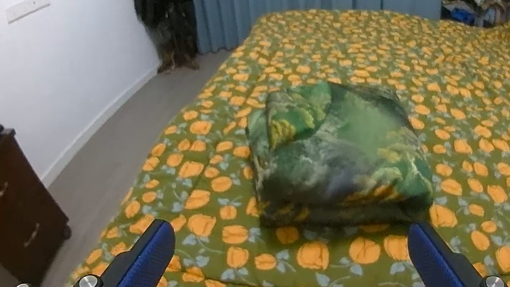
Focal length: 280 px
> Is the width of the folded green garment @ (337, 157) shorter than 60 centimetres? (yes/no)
yes
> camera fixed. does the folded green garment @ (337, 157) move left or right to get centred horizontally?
left
